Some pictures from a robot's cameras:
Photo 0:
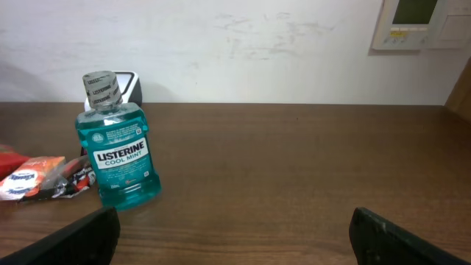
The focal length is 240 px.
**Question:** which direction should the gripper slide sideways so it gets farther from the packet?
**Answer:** right

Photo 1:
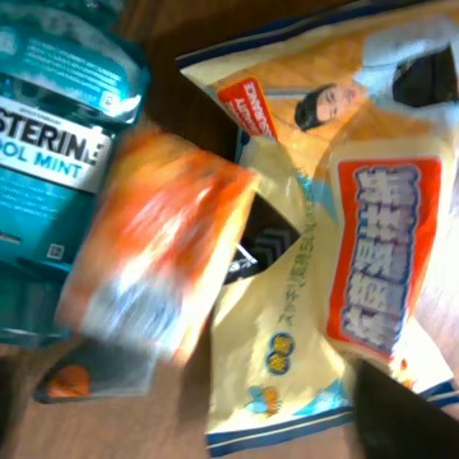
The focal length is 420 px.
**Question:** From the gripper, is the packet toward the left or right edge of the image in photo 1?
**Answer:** left

